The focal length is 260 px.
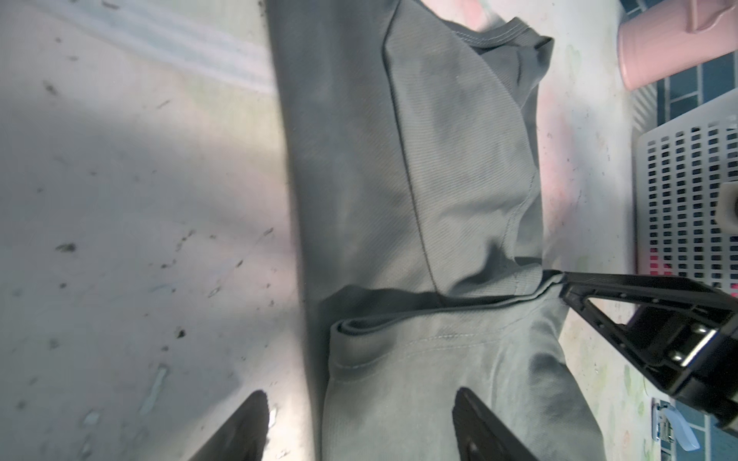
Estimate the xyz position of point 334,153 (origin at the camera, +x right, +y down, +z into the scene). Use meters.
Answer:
(-0.012, -0.044, 0.125)

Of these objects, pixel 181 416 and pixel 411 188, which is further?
pixel 411 188

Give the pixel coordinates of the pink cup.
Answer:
(671, 52)

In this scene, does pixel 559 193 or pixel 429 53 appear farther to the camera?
pixel 559 193

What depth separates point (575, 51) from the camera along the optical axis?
11.61 inches

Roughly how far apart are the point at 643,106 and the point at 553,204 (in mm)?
396

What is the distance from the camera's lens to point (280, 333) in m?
0.11

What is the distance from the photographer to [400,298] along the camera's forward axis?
0.447 feet

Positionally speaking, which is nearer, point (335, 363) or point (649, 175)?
point (335, 363)

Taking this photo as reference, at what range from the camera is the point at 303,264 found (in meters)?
0.12

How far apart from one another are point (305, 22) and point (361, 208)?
8.4 cm

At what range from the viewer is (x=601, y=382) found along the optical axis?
33.1 cm

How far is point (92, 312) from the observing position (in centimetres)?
8.4

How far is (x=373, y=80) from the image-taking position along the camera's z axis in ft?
0.42

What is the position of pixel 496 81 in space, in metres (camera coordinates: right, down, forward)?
(0.085, -0.099, 0.160)

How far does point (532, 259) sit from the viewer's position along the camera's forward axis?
210 mm

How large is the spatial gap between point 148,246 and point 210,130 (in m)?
0.05

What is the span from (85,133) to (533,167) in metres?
0.24

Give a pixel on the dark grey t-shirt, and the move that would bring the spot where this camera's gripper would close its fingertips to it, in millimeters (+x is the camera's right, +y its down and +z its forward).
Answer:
[459,160], offset (59, -100, 56)

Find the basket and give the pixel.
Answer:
(678,191)
